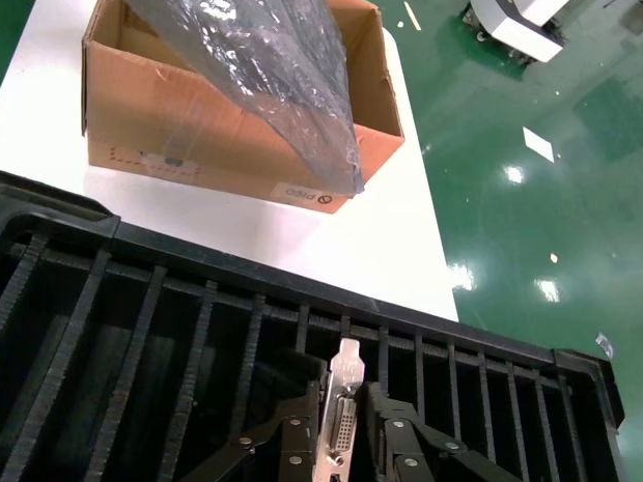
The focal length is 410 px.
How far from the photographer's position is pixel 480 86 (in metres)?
2.572

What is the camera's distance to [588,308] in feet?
6.686

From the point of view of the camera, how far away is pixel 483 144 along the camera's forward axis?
2.262 m

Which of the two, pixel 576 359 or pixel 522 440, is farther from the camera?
pixel 576 359

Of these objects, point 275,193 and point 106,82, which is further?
point 275,193

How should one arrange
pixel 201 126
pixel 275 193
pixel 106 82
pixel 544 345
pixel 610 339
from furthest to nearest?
pixel 610 339, pixel 544 345, pixel 275 193, pixel 201 126, pixel 106 82

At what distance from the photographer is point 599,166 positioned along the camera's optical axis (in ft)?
9.534

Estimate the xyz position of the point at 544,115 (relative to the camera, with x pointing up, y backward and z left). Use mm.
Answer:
(886, -2843, -1577)

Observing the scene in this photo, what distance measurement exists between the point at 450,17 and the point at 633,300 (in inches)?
85.82

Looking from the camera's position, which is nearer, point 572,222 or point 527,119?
point 572,222

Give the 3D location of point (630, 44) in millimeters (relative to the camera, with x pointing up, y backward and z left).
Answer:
(2352, -4797, -3681)

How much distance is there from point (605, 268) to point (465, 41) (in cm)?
172.1

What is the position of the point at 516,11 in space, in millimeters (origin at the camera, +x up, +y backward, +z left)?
(1520, -2669, -1295)

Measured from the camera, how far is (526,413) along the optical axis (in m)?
0.411

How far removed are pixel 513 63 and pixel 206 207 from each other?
10.597 feet

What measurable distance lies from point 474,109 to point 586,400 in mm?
2278

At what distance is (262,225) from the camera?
20.01 inches

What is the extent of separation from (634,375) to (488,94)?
1.770 metres

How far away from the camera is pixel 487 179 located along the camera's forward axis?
2120 millimetres

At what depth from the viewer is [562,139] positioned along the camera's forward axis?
2797mm

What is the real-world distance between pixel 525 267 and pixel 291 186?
1.770 metres

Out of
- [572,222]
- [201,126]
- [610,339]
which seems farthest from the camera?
[572,222]

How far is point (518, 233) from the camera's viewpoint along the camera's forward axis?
6.656ft
